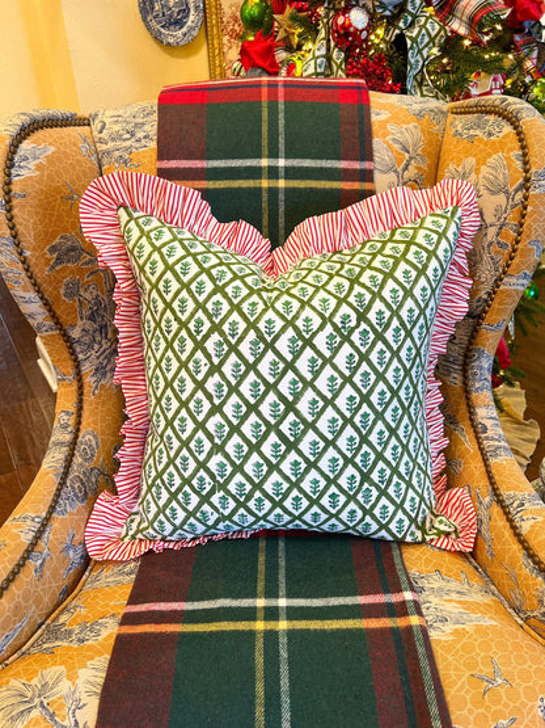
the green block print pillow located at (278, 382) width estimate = 65 cm.
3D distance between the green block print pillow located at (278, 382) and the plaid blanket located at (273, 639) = 35 cm.
